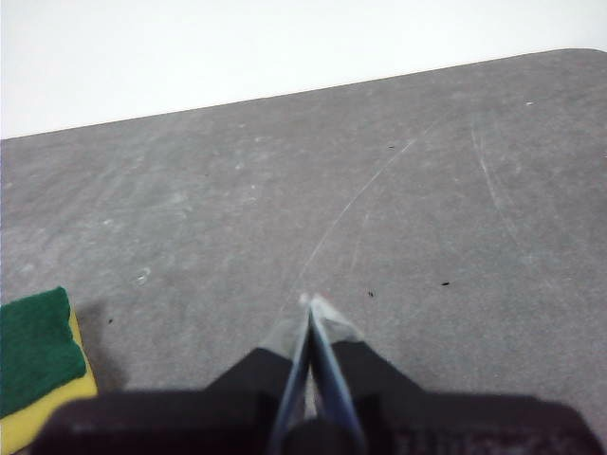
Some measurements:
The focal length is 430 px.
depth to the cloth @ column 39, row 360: 10.1 inches.
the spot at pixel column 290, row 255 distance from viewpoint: 14.1 inches.
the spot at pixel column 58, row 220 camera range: 18.9 inches.
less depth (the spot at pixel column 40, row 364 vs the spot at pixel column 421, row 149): The spot at pixel column 40, row 364.
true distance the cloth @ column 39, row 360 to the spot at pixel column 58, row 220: 10.6 inches.
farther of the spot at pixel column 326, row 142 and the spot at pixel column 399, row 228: The spot at pixel column 326, row 142.
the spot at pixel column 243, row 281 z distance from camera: 13.4 inches.
